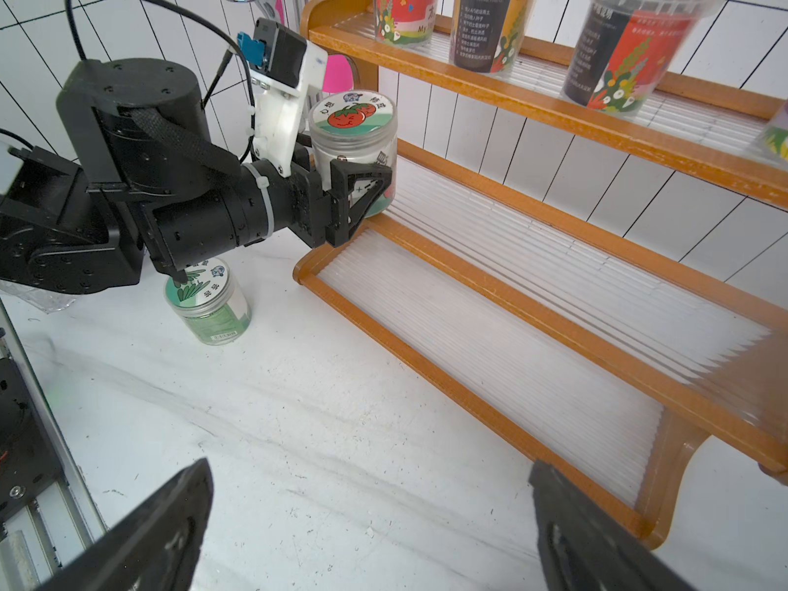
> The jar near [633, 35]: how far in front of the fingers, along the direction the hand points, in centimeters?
About 16.9cm.
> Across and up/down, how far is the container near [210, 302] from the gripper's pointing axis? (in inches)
7.7in to the left; 3.8in down.
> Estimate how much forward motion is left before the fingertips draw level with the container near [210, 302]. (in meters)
About 0.290m.
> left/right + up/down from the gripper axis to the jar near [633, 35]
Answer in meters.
0.150m to the right; 0.128m up.
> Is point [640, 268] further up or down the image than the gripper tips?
Up.
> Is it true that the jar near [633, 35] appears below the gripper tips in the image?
No.
